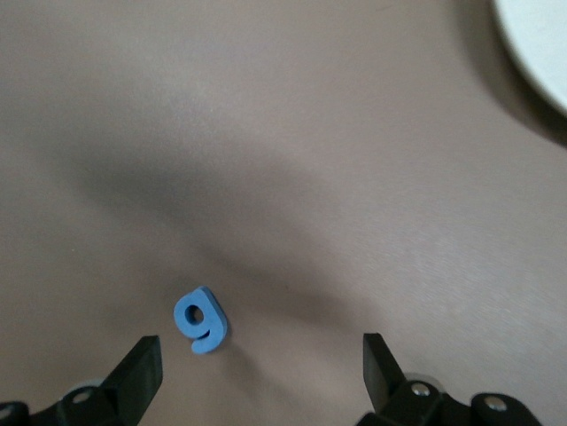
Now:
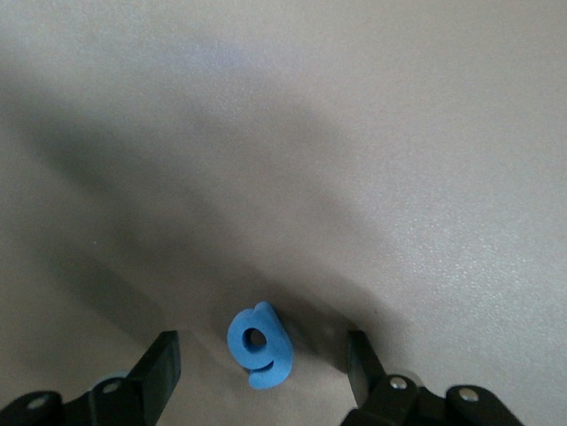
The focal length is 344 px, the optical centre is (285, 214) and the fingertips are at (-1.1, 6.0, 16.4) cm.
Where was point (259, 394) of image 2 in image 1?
[200, 357]
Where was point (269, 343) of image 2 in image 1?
[205, 316]
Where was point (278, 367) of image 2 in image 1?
[213, 334]
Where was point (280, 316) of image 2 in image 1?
[215, 294]
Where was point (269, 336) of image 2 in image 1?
[205, 310]
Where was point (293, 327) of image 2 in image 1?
[228, 302]
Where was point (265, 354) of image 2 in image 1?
[202, 325]
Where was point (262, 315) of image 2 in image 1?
[200, 295]
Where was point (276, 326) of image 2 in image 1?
[211, 302]
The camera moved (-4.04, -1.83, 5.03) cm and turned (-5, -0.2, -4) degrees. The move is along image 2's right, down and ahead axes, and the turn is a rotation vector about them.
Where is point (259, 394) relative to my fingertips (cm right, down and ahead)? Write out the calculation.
In image 1: (200, 357)
Lens distortion: small
Without the rotation = (200, 357) rotated by (5, 0.2, 4) degrees = (195, 317)
Parallax in y = 317 − 394 = -77 px
Pixels from centre = 317 − 214 = 103 px
Depth = (focal length × move down − pixels from centre × move ahead) / parallax = (344 × (-1.83) − 103 × 5.03) / (-77) = (-629.52 − 518.09) / (-77) = -1147.61 / (-77) = 14.9 cm
Right of the camera = (x − centre x) × depth / focal length = (259 − 285) × 14.9 / 344 = -1.1 cm
Down from the camera = (y − centre y) × depth / focal length = (394 − 214) × 14.9 / 344 = 7.8 cm
From the fingertips = (right, down, depth) − fingertips = (-1.1, 7.8, 14.9) − (-1.1, 6.0, 16.4) = (0.0, 1.8, -1.5) cm
Would closing now pinch that exact spot? maybe
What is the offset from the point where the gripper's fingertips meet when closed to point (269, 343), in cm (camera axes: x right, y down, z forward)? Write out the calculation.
In image 1: (205, 316)
Lens distortion: small
Without the rotation = (205, 316) rotated by (5, 0.2, 4) degrees = (202, 278)
Parallax in x = 202 − 269 = -67 px
Pixels from centre = 202 − 285 = -83 px
Depth = (focal length × move right − pixels from centre × move ahead) / parallax = (344 × (-4.04) − (-83) × 5.03) / (-67) = (-1389.76 − (-417.49)) / (-67) = -972.27 / (-67) = 14.5 cm
Right of the camera = (x − centre x) × depth / focal length = (269 − 285) × 14.5 / 344 = -0.7 cm
Down from the camera = (y − centre y) × depth / focal length = (343 − 214) × 14.5 / 344 = 5.4 cm
From the fingertips = (right, down, depth) − fingertips = (-0.7, 5.4, 14.5) − (-1.1, 6.0, 16.4) = (0.4, -0.6, -1.9) cm
Would closing now pinch that exact spot? yes
